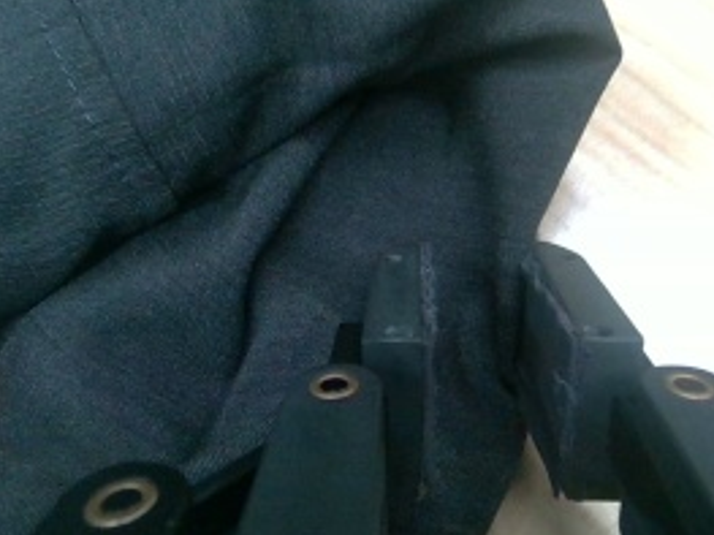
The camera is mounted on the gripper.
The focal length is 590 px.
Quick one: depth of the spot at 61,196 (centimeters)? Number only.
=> 9.8
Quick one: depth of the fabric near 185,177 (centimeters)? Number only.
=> 10.0
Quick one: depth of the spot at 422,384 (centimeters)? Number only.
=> 7.4
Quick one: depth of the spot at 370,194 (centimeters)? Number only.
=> 10.6
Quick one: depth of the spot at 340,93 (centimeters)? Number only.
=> 10.1
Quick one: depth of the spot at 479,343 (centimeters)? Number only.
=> 9.3
